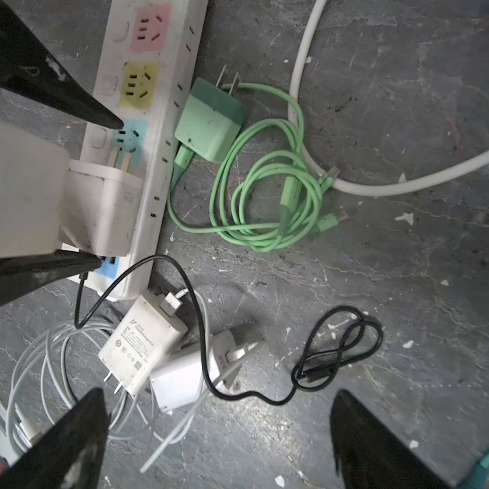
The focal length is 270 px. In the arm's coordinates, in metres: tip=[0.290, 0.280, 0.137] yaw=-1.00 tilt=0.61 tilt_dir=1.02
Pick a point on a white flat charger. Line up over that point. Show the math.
White flat charger: at (142, 338)
Where the gripper would land: (264, 325)
Gap right in the image ≈ -0.091 m
Gap up in the image ≈ -0.010 m
Image right, in the arm's axes = (cos(yaw), sin(yaw)) = (cos(-1.00), sin(-1.00)) = (0.540, -0.841)
Image up, in the arm's axes = (-sin(yaw), cos(yaw)) = (0.841, 0.540)
Move = gap right × image right + gap up × image up = -0.091 × (0.540, -0.841) + (-0.010) × (0.841, 0.540) = (-0.058, 0.071) m
Goal = tip + move = (0.290, 0.280) + (-0.058, 0.071) = (0.232, 0.351) m
Length of the move = √((-0.058)² + 0.071²) = 0.092 m
Lined up before the move (within 0.02 m)? 0.092 ≥ 0.02, so no
